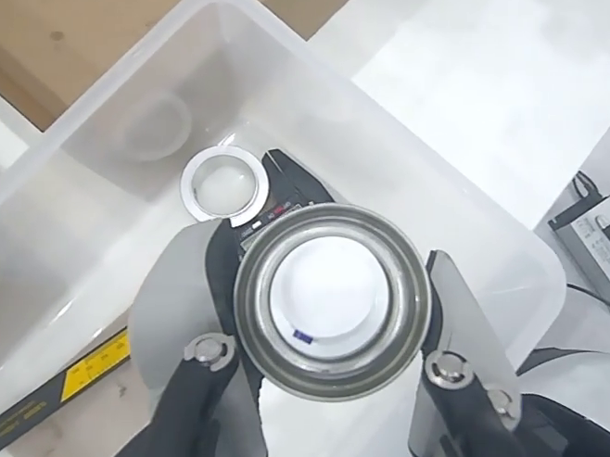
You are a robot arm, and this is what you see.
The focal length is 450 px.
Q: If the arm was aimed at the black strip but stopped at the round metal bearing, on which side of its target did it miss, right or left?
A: Right
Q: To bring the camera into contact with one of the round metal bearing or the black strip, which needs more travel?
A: The black strip
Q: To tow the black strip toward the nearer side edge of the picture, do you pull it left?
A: Yes
